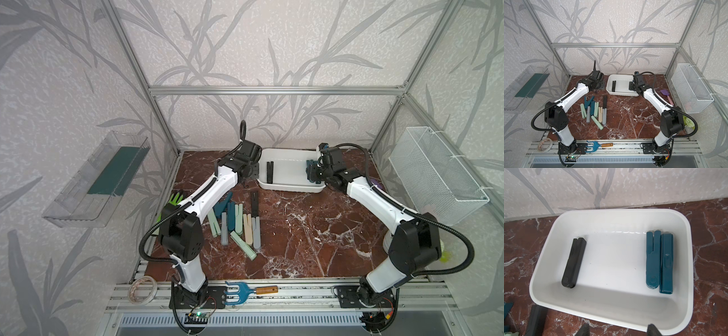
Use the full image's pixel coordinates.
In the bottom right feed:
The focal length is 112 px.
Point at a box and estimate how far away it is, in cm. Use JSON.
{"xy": [612, 264], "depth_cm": 32.1}
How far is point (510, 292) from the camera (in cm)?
36.6
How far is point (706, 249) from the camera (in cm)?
28.4
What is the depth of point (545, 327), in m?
0.302
